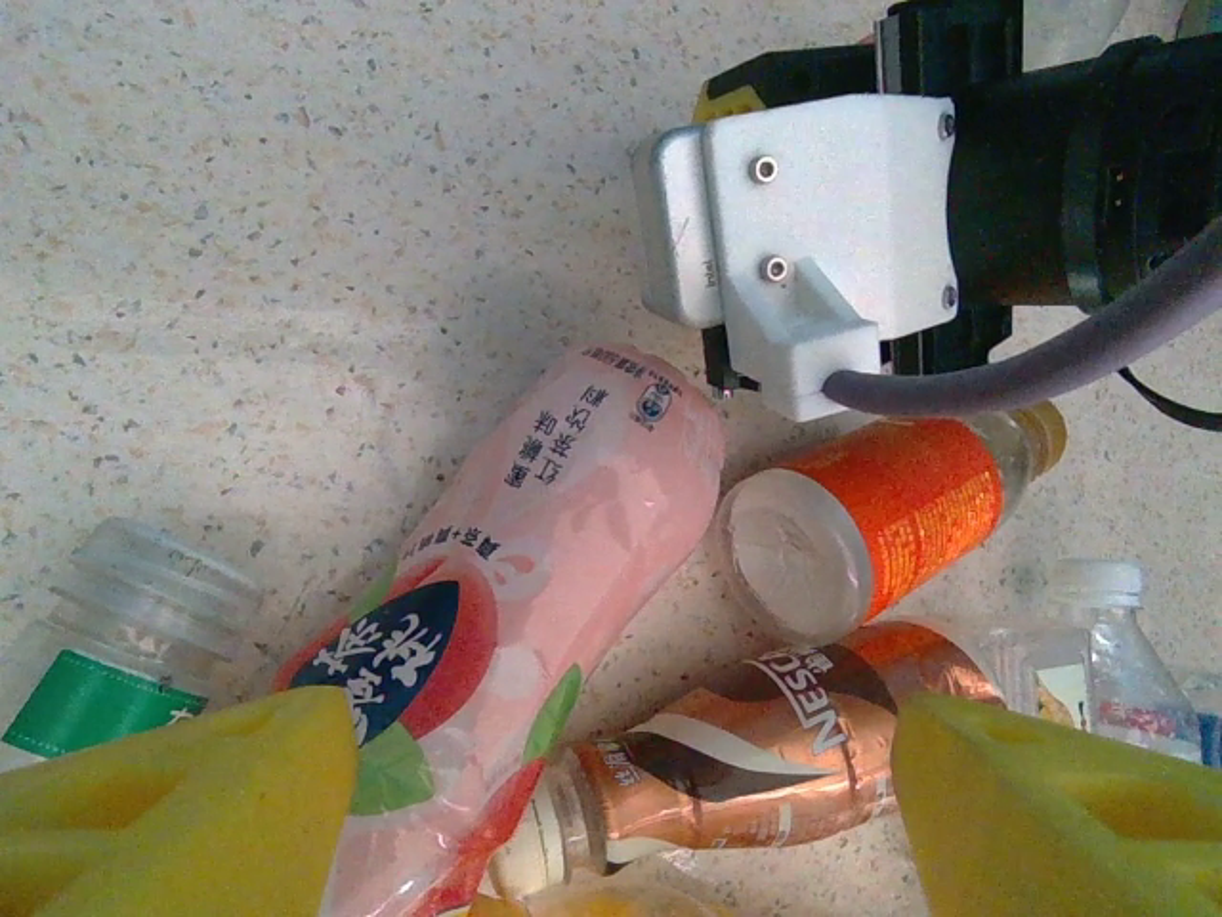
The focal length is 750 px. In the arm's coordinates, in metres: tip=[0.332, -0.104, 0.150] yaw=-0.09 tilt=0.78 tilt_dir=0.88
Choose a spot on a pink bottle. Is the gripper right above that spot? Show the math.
Pink bottle: at (583, 501)
Going straight down, the gripper lands at: (443, 659)
Offset right in the image ≈ 0.032 m
Offset up in the image ≈ 0.036 m
Image right, in the arm's axes = (cos(yaw), sin(yaw)) = (cos(-0.09), sin(-0.09)) = (0.996, -0.090)
Image up, in the arm's axes = (-sin(yaw), cos(yaw)) = (0.090, 0.996)
Move = offset right × image right + offset up × image up = 0.032 × (0.996, -0.090) + 0.036 × (0.090, 0.996) = (0.035, 0.033) m
New position = tip + move = (0.332, -0.104) + (0.035, 0.033) = (0.367, -0.071) m
Length of the move = √(0.035² + 0.033²) = 0.048 m
Lined up (within 0.02 m)? 0.048 ≥ 0.02, so no
